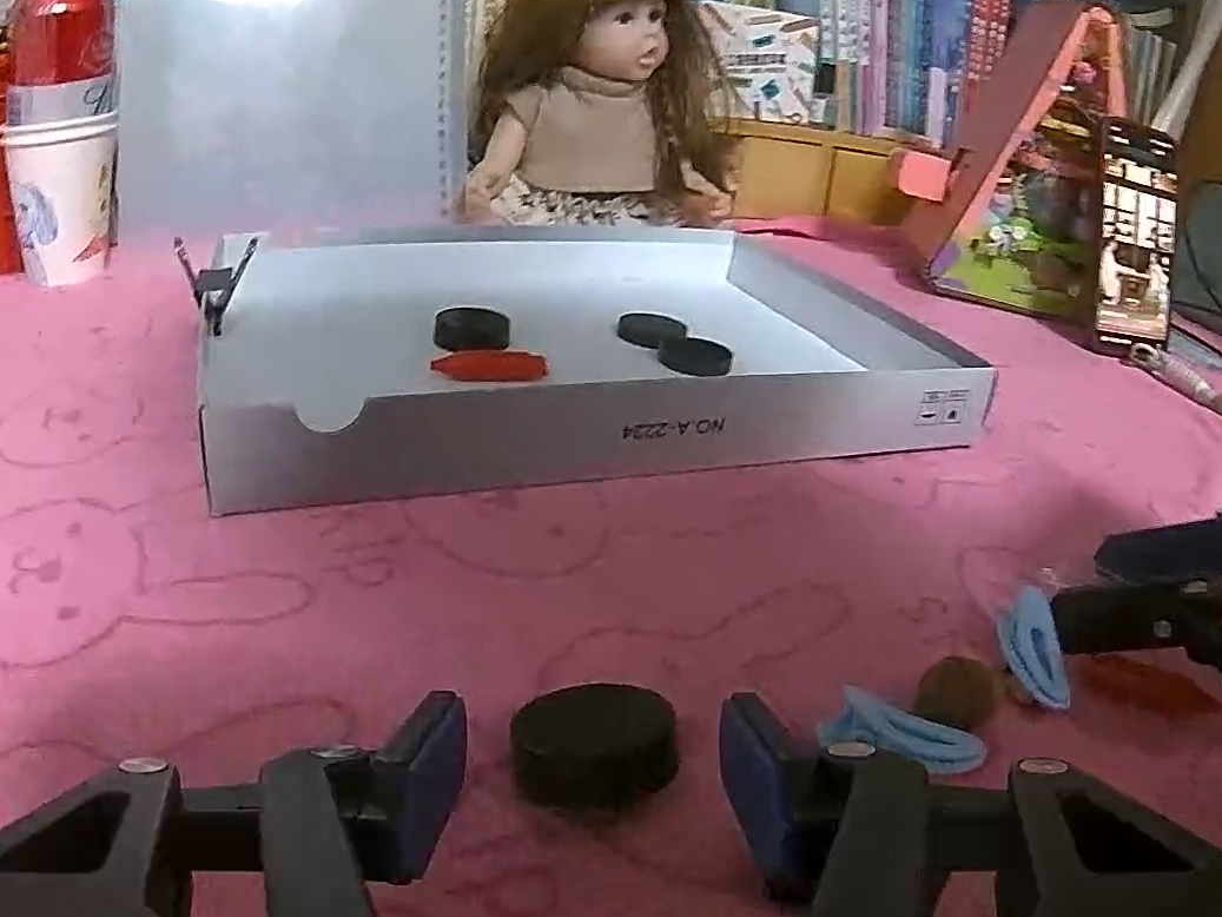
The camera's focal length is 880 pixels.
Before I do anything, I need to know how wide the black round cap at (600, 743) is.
approximately 3.3 centimeters
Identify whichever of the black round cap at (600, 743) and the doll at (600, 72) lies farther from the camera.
the doll
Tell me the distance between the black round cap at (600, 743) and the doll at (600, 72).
approximately 48.1 centimeters
